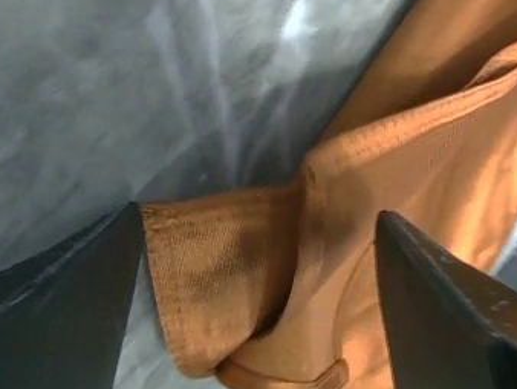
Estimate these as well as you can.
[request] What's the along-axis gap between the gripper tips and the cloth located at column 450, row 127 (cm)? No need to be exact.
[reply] 4 cm.
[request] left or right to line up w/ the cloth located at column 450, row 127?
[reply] Right.
